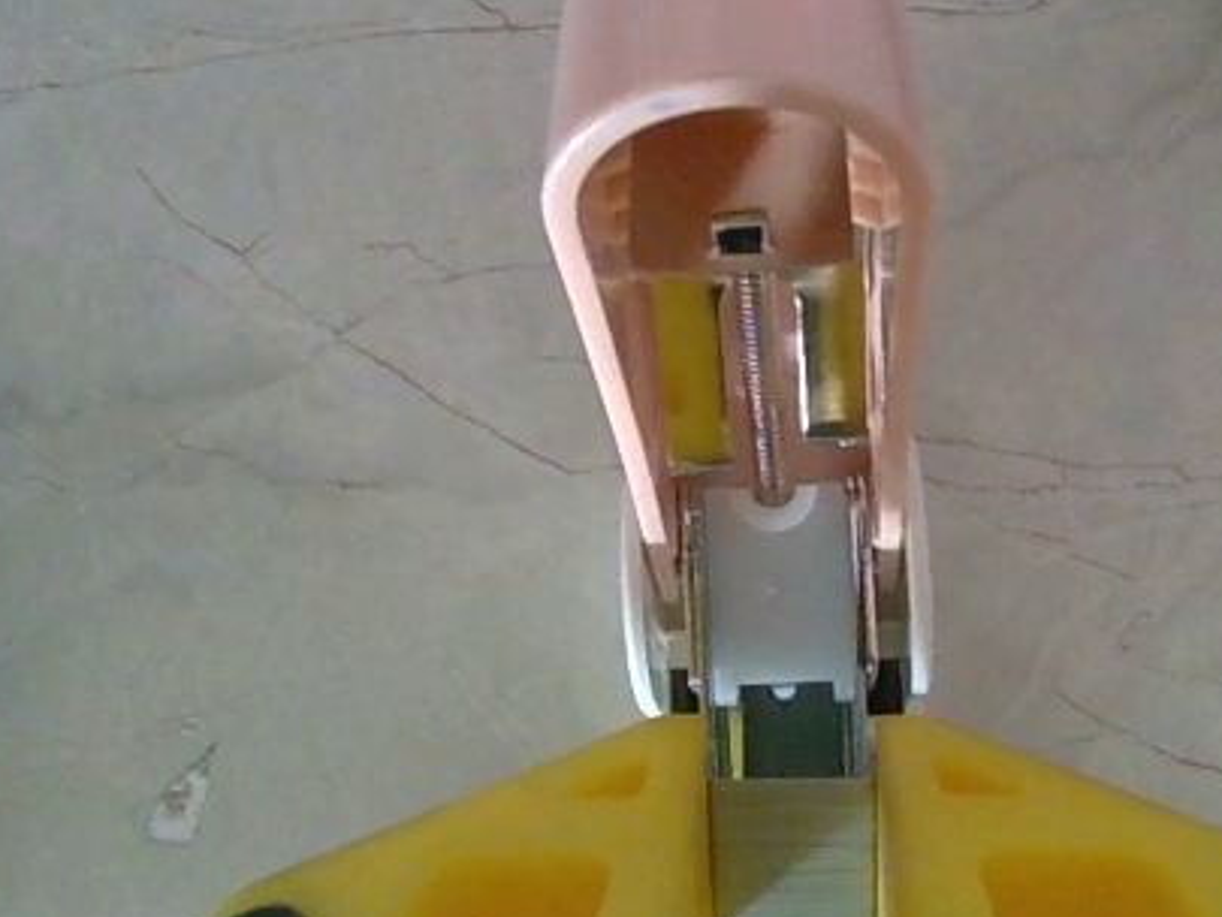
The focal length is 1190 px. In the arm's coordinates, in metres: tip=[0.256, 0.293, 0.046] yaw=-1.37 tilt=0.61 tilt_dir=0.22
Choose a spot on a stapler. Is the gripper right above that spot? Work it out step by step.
Stapler: pixel (795, 867)
Where the gripper would land: (789, 782)
Error right in the picture ≈ 0.001 m
Error up in the picture ≈ -0.006 m
Picture right, in the arm's axes = (cos(yaw), sin(yaw)) = (cos(-1.37), sin(-1.37)) = (0.199, -0.980)
Picture up, in the arm's axes = (-sin(yaw), cos(yaw)) = (0.980, 0.199)
Move = error right × picture right + error up × picture up = 0.001 × (0.199, -0.980) + (-0.006) × (0.980, 0.199) = (-0.006, -0.002) m
Target = tip + move = (0.256, 0.293) + (-0.006, -0.002) = (0.250, 0.291) m
Length of the move = √((-0.006)² + (-0.002)²) = 0.006 m
Lined up (within 0.02 m)? 0.006 < 0.02, so yes
